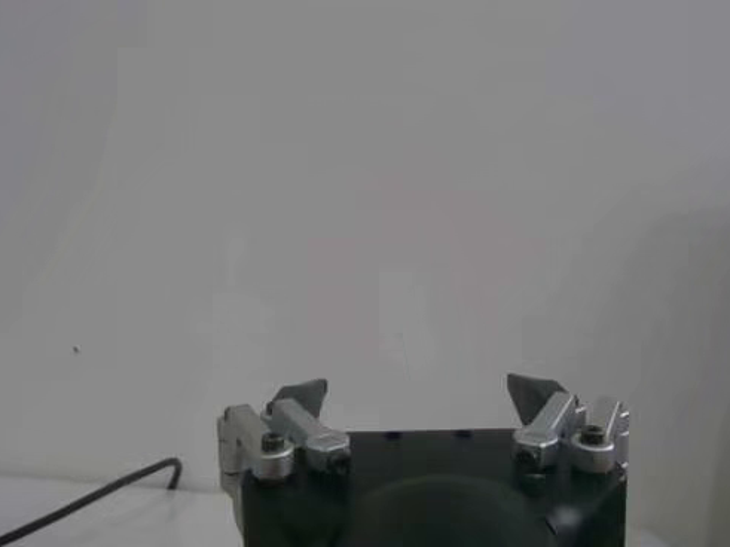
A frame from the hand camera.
**For point x=73, y=443 and point x=494, y=445, whose distance to the camera is larger?**
point x=73, y=443

**Can you tell how far point x=421, y=375 is from the camera?**
530 mm

**Tell me how far into the scene point x=78, y=480 sits, measured from the camera.**
514 mm

**What's the distance from my viewpoint to point x=656, y=225?**
535 mm

